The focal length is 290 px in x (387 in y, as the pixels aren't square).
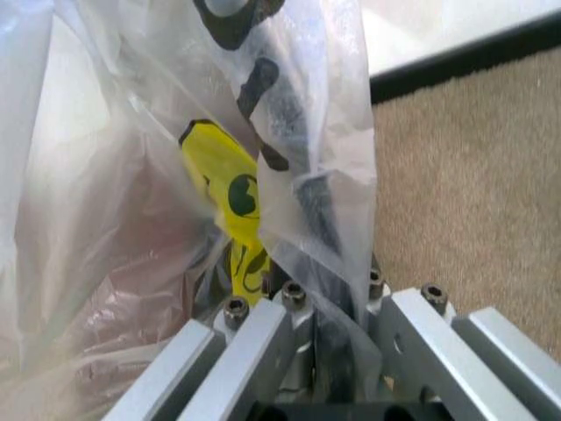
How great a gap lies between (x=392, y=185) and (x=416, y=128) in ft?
0.299

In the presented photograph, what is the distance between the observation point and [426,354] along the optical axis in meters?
0.068

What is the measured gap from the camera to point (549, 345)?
32.2cm

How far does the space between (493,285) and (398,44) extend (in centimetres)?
29.7

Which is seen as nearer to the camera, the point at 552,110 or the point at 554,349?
the point at 554,349

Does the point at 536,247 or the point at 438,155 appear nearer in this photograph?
the point at 536,247

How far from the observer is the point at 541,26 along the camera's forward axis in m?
0.422

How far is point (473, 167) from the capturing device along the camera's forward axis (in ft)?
1.402

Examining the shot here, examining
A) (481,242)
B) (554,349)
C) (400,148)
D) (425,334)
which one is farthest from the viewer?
(400,148)

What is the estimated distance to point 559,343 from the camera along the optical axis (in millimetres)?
319

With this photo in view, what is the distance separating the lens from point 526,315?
0.342 metres

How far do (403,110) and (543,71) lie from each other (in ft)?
0.668

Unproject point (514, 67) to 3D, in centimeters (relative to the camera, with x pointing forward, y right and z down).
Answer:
(45.4, 38.2, -17.7)

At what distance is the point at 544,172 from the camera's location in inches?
15.39

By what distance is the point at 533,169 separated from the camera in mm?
398

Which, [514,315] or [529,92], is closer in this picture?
[514,315]

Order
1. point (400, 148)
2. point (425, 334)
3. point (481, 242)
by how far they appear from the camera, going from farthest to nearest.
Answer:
point (400, 148)
point (481, 242)
point (425, 334)

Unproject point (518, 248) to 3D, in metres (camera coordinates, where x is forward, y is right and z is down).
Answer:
(0.371, 0.318, 0.035)

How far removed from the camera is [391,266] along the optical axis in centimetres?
41.9

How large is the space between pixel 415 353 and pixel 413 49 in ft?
1.563

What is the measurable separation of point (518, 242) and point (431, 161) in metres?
0.142

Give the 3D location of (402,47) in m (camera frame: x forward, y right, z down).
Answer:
(0.451, 0.200, -0.198)

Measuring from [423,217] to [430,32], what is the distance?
214 mm
